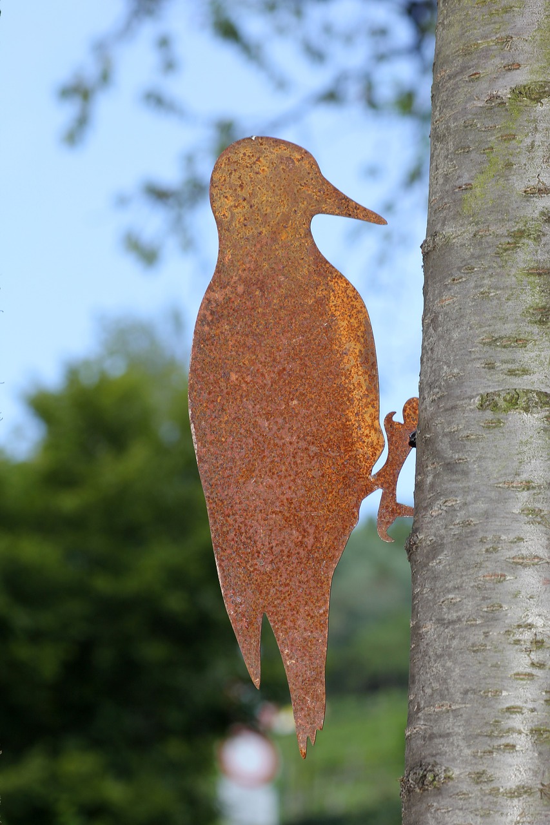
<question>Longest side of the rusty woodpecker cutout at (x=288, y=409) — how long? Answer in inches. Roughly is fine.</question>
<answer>Maybe 12 inches.</answer>
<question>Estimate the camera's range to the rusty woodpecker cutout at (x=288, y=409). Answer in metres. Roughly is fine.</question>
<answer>Estimated at 0.62 metres.</answer>
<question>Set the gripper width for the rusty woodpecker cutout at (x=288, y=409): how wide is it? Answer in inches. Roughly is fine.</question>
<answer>4 inches</answer>
